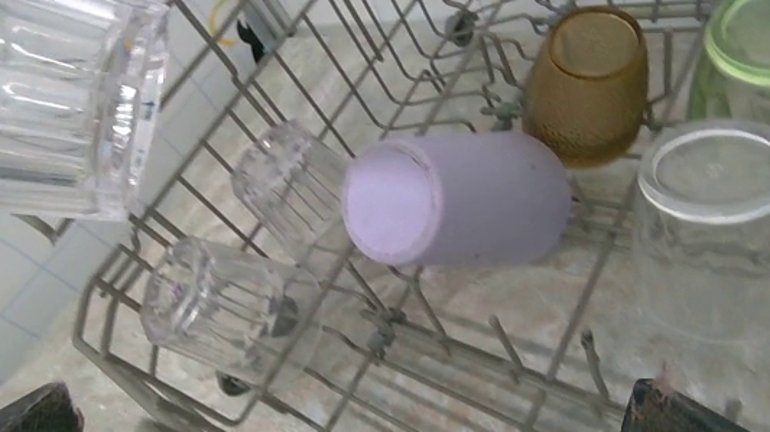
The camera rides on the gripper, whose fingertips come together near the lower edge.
Query: Given the wrist camera frame, should the end effector be moved up or down to point directly at the dish rack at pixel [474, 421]?
Result: down
Query: left/right distance from the fingertips to the dish rack
A rough figure will do.
Result: 8cm to the right
Query: What's the lateral misalignment of the amber cup relative to the jaws? A rough figure will do.
Result: 13cm to the right
